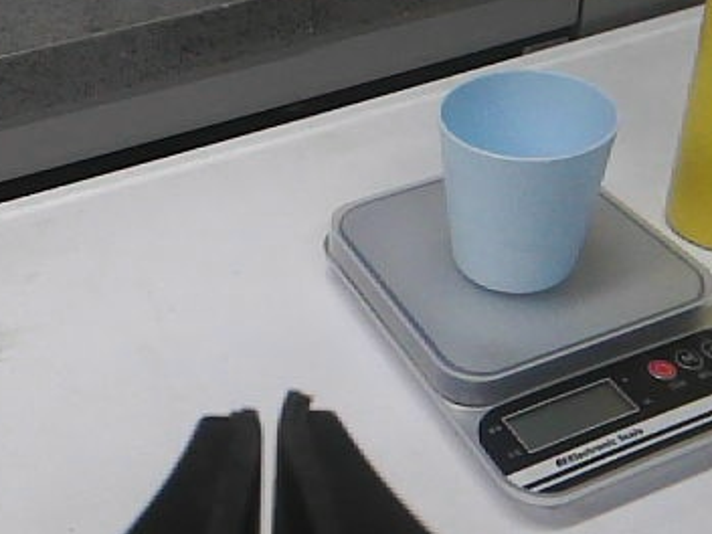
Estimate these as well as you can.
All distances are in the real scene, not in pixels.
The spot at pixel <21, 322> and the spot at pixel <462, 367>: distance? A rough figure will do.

237 millimetres.

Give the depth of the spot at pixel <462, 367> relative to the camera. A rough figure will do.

437 millimetres.

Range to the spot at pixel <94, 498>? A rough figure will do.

427 millimetres.

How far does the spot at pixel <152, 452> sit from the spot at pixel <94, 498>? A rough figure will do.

34 millimetres.

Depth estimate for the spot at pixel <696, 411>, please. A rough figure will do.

435 millimetres.

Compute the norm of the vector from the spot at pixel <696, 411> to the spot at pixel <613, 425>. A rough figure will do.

36 millimetres.

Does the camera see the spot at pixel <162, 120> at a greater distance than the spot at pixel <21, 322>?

Yes.

